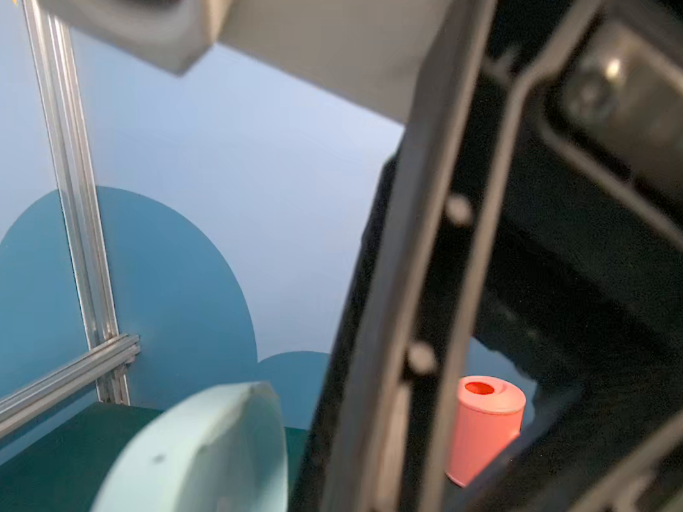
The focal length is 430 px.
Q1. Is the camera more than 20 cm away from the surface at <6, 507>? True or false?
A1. true

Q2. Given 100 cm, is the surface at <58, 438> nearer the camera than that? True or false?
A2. true

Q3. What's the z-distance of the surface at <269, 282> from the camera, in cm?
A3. Looks like 64.0 cm.

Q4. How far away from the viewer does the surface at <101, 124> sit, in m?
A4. 0.639 m.

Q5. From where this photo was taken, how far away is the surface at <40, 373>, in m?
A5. 0.598 m from the camera.

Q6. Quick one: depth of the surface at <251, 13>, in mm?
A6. It's roughly 83 mm from the lens.

